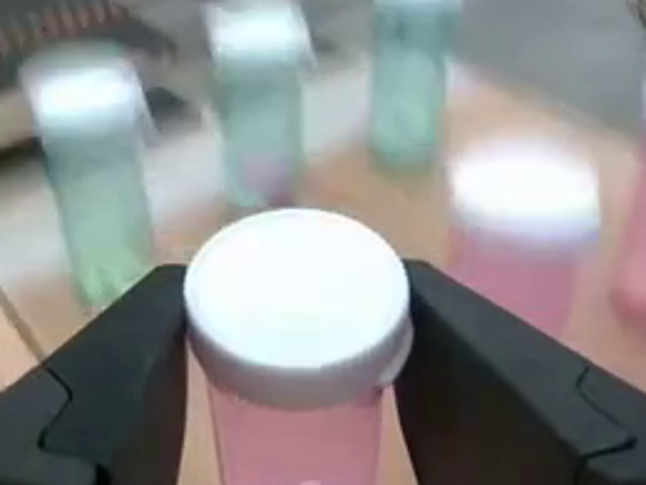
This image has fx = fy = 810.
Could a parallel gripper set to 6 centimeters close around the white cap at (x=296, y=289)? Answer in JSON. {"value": true}
